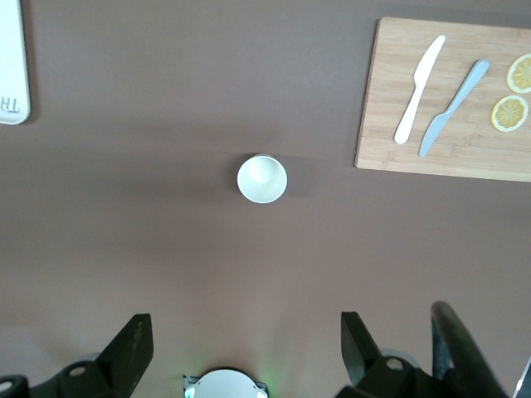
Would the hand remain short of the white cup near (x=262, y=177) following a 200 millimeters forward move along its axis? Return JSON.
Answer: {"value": true}
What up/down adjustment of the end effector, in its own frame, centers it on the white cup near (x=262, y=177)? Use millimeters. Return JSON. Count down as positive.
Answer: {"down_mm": -53}
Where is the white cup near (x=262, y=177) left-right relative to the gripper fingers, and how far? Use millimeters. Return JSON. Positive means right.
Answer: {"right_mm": 6}
